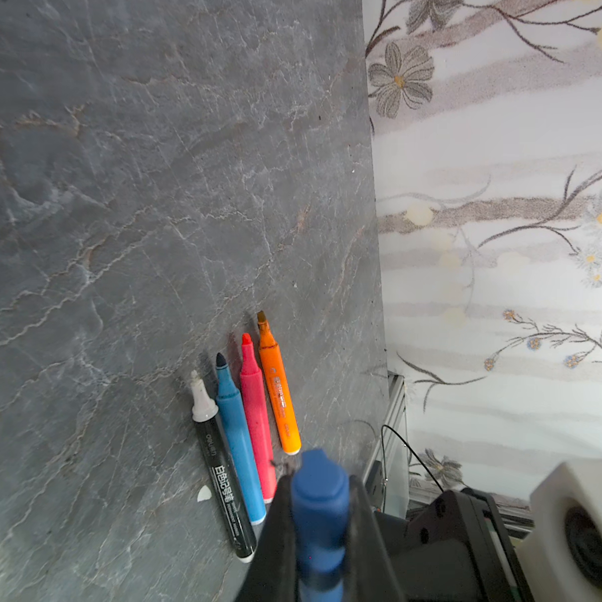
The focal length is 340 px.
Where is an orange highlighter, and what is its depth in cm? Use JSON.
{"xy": [279, 397], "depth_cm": 25.9}
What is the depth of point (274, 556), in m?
0.06
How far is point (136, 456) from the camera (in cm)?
16.4
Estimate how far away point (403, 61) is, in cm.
53.1
